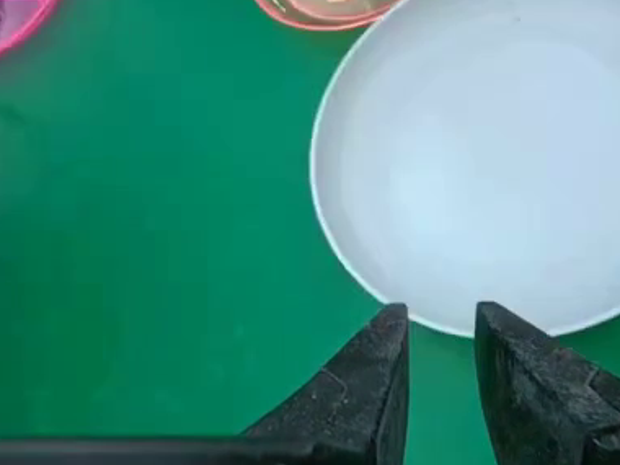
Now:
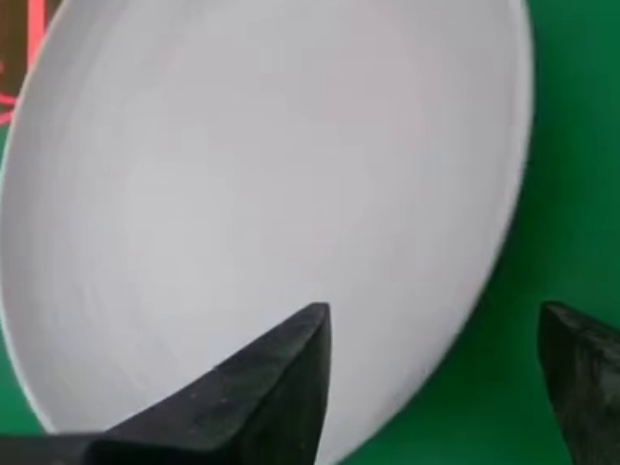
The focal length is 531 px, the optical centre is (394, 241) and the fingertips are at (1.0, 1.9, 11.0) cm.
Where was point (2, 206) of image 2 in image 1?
[320, 124]
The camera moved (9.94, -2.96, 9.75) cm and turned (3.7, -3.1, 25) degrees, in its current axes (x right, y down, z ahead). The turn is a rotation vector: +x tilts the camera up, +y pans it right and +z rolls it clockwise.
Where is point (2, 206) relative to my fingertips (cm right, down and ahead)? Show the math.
In image 1: (320, 124)
Lens distortion: small
Corrected for the turn = (320, 124) rotated by (-3.7, 3.1, -25) degrees = (314, 194)
Shift in x = 314 - 2 = 312 px
Pixels from centre = 314 - 394 = -80 px
Depth = (focal length * move right - pixels from centre * move ahead) / shift = (531 * 9.94 - (-80) * 9.75) / 312 = (5278.14 - (-780)) / 312 = 6058.14 / 312 = 19.4 cm
Right of the camera ≈ -14.5 cm
Down from the camera ≈ -1.3 cm
Offset = (right, down, depth) - fingertips = (-14.5, -1.3, 19.4) - (1.0, 1.9, 11.0) = (-15.5, -3.2, 8.4) cm
Between the fingers? no
